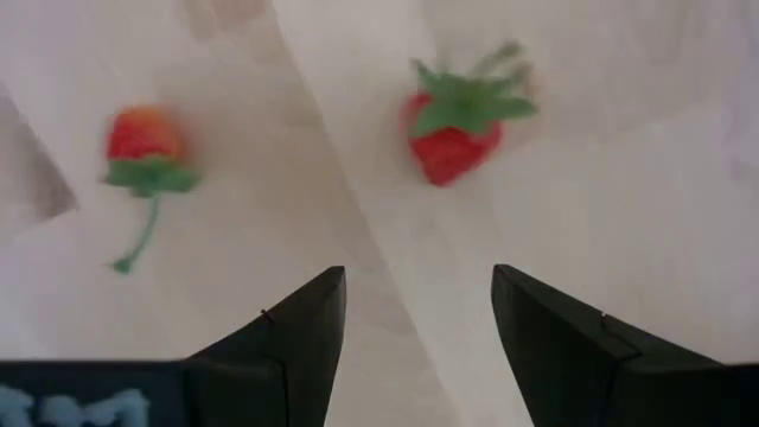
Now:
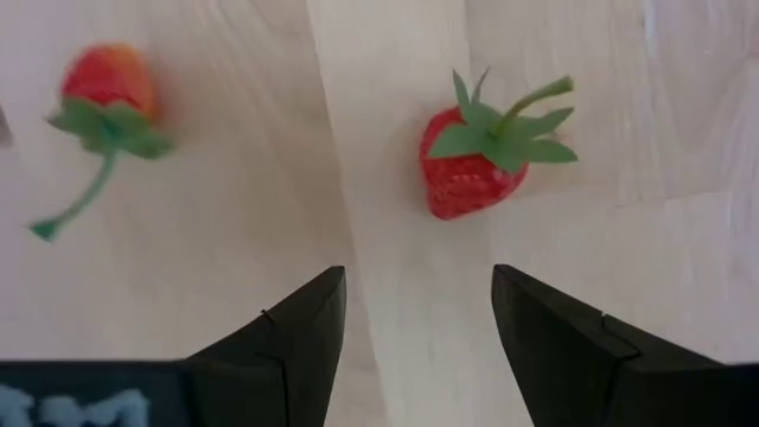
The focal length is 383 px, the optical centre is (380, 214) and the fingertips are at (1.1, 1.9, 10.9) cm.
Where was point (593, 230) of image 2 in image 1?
[582, 169]
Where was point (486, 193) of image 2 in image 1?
[470, 157]
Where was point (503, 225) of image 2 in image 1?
[496, 182]
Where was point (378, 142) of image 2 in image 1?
[369, 130]
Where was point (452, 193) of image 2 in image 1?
[440, 163]
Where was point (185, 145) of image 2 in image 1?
[211, 173]
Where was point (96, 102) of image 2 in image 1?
[134, 158]
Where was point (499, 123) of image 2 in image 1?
[469, 92]
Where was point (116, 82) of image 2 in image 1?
[146, 138]
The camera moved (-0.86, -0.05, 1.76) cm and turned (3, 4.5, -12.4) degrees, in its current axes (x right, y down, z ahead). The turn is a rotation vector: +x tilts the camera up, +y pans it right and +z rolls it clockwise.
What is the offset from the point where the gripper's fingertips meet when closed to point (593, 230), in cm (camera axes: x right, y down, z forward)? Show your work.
Same point in image 1: (582, 169)
Lens distortion: small
Without the rotation = (582, 169) rotated by (-3, -4.5, 12.4) degrees = (547, 230)
Shift in x = 547 − 593 = -46 px
Pixels from centre = 547 − 380 = 167 px
Depth = (focal length × move right − pixels from centre × move ahead) / shift = (383 × (-0.86) − 167 × 1.76) / (-46) = (-329.38 − 293.92) / (-46) = -623.3 / (-46) = 13.5 cm
Right of the camera = (x − centre x) × depth / focal length = (593 − 380) × 13.5 / 383 = 7.5 cm
Down from the camera = (y − centre y) × depth / focal length = (230 − 214) × 13.5 / 383 = 0.6 cm
From the fingertips = (right, down, depth) − fingertips = (7.5, 0.6, 13.5) − (1.1, 1.9, 10.9) = (6.4, -1.3, 2.6) cm
Is that point where the fingertips would close? no
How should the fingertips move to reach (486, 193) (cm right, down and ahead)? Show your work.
Same point in image 1: (470, 157)
Lens distortion: small
Without the rotation = (470, 157) rotated by (-3, -4.5, 12.4) degrees = (446, 195)
Shift in x = 446 − 486 = -40 px
Pixels from centre = 446 − 380 = 66 px
Depth = (focal length × move right − pixels from centre × move ahead) / shift = (383 × (-0.86) − 66 × 1.76) / (-40) = (-329.38 − 116.16) / (-40) = -445.54 / (-40) = 11.1 cm
Right of the camera = (x − centre x) × depth / focal length = (486 − 380) × 11.1 / 383 = 3.1 cm
Down from the camera = (y − centre y) × depth / focal length = (193 − 214) × 11.1 / 383 = -0.6 cm
From the fingertips = (right, down, depth) − fingertips = (3.1, -0.6, 11.1) − (1.1, 1.9, 10.9) = (2.0, -2.5, 0.2) cm
Is that point where the fingertips would close? no
